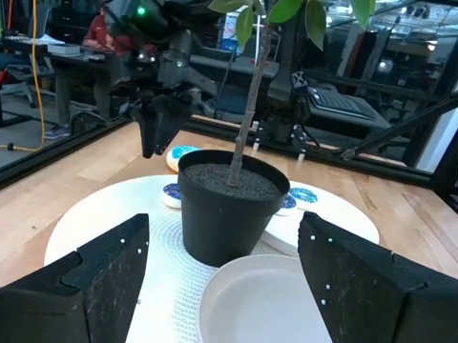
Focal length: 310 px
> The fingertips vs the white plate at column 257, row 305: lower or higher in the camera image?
higher
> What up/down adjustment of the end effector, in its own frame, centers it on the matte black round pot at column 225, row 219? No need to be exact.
down: 9 centimetres
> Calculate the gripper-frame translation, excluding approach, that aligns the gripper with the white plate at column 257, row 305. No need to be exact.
right: 5 centimetres; down: 16 centimetres
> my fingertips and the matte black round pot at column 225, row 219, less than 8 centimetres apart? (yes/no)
no
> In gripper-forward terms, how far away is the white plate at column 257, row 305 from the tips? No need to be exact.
14 centimetres
